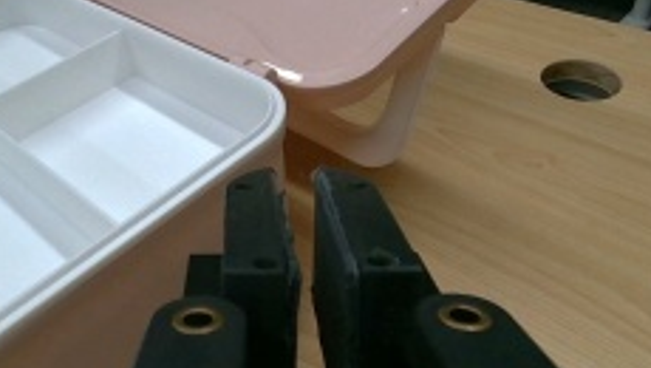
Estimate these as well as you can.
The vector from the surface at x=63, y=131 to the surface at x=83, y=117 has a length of 11 mm.
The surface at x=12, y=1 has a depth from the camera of 310 mm.
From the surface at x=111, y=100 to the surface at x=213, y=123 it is 54 mm.
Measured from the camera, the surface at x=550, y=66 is 454 mm away.
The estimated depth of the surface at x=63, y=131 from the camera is 247 mm.
